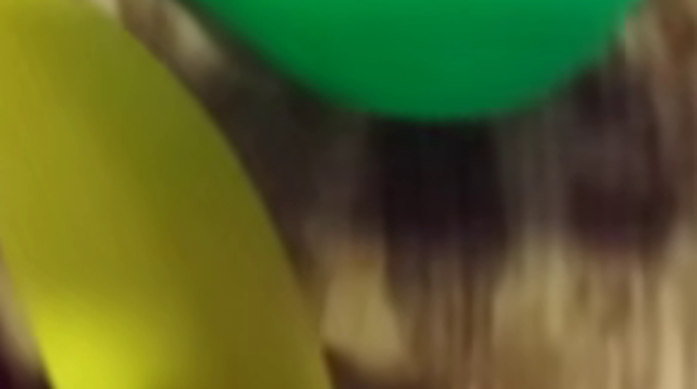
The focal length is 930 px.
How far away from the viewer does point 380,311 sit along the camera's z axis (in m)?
0.18

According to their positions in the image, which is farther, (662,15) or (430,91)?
(662,15)

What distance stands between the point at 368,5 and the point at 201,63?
0.197 ft

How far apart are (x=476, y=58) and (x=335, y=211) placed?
0.06 m

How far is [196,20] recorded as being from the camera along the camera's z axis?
0.543ft

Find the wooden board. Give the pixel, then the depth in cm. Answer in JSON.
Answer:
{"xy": [576, 354], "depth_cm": 18.3}

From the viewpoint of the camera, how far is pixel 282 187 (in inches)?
6.87

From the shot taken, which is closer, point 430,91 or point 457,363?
point 430,91

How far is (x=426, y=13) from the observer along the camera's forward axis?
11.6 cm

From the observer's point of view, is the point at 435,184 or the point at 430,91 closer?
the point at 430,91

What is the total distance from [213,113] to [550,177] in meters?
0.07

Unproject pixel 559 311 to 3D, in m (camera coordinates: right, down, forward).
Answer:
(0.043, 0.023, 0.181)

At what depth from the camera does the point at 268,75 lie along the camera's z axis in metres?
0.17

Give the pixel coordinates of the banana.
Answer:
(156,354)

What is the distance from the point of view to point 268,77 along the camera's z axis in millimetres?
169

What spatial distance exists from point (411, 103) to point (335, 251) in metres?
0.05

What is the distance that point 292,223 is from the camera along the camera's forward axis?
0.578ft

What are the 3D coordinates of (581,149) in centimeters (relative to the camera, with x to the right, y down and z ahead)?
(4.5, -0.9, 17.4)

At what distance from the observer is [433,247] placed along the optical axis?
178 millimetres
